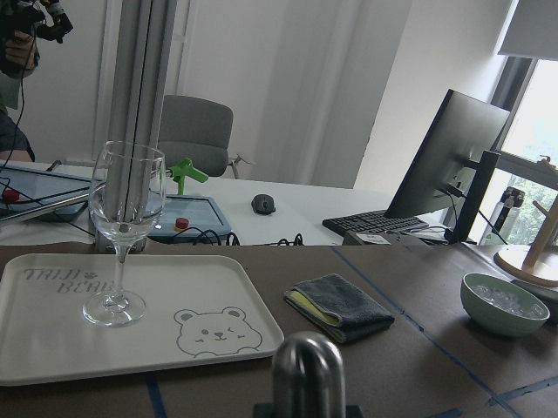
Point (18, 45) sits 109 cm from the camera.
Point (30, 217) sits 80 cm from the camera.
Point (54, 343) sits 41 cm from the camera.
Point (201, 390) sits 40 cm from the camera.
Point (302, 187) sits 159 cm from the camera.
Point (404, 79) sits 231 cm from the camera.
